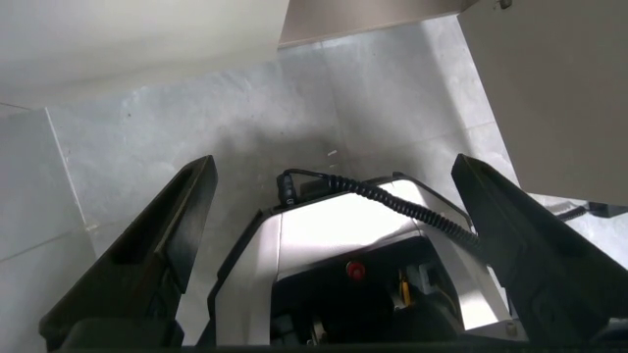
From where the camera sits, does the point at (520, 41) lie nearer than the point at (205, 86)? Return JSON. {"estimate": true}
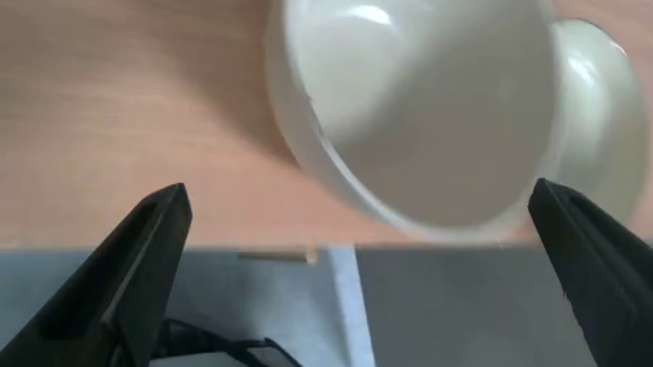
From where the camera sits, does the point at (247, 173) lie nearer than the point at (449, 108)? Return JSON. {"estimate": true}
